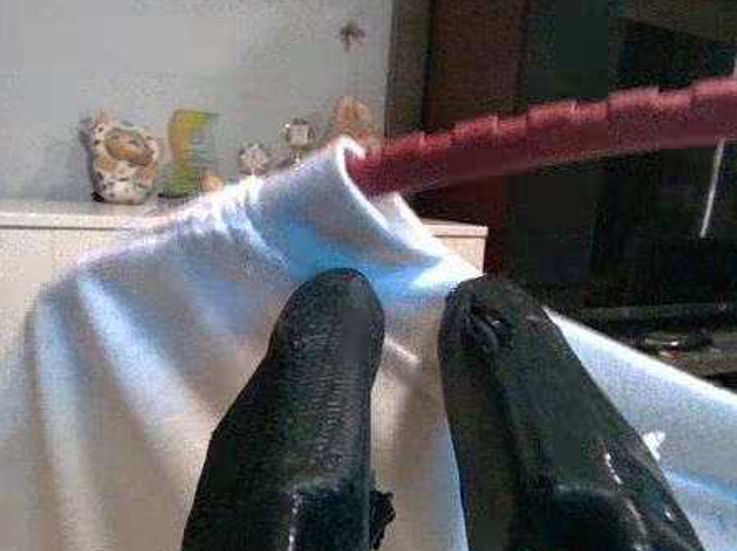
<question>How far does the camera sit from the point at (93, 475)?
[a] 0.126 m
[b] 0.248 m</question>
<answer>[a]</answer>
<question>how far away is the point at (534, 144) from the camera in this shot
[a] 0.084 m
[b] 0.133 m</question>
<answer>[a]</answer>
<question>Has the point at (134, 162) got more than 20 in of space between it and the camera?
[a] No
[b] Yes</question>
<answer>[b]</answer>
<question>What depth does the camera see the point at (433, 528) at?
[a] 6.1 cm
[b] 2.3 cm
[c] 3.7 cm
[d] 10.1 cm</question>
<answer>[d]</answer>
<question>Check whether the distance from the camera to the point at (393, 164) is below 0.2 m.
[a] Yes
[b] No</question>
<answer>[a]</answer>
